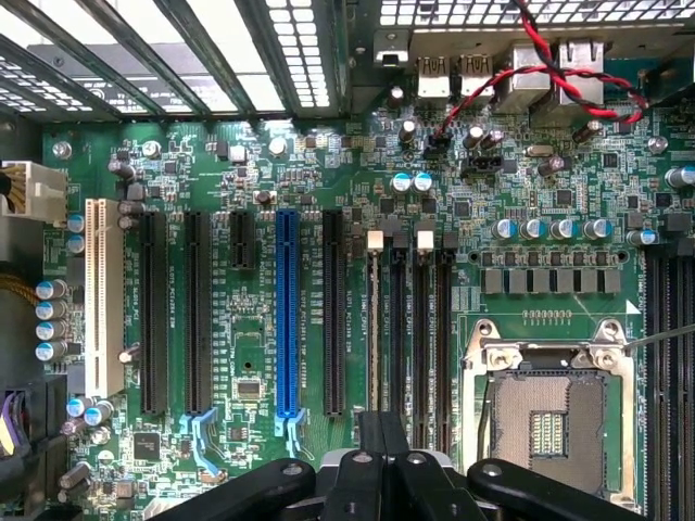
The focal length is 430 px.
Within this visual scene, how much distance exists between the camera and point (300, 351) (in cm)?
19.4

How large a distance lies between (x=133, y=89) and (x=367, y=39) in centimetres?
9.4

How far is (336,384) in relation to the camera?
0.189 metres

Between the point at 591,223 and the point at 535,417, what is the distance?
90 millimetres

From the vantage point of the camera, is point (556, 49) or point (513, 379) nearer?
point (556, 49)

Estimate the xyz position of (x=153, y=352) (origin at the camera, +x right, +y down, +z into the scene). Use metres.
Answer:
(-0.085, 0.038, 0.186)

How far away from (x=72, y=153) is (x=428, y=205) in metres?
0.166

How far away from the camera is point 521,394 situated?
7.49 inches

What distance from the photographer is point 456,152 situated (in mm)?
193

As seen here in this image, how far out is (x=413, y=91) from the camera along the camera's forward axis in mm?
188

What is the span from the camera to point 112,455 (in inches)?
7.71

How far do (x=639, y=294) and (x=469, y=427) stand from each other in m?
0.097

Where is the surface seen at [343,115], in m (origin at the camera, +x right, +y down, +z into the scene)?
(-0.001, -0.068, 0.193)

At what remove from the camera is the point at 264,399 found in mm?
195

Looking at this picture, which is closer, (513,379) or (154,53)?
(154,53)

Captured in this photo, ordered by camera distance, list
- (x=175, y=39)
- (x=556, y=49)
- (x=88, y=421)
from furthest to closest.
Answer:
1. (x=88, y=421)
2. (x=556, y=49)
3. (x=175, y=39)

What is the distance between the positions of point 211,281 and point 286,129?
0.254 ft

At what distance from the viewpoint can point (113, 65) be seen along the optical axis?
0.147m

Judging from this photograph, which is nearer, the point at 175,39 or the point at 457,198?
the point at 175,39

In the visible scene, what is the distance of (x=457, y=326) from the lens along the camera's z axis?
193mm

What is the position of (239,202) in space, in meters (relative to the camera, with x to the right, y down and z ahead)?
(-0.049, -0.029, 0.196)

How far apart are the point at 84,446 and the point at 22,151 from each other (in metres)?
0.138

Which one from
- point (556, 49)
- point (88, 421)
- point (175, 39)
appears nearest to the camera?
point (175, 39)
